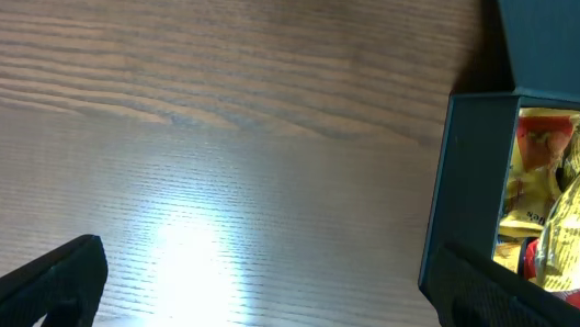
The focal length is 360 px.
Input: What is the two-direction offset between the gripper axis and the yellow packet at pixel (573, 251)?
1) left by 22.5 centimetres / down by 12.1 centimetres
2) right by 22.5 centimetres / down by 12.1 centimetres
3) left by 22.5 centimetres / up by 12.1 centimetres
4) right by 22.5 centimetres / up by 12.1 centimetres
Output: 2
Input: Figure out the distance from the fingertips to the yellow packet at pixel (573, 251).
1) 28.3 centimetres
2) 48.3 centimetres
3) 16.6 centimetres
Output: 1
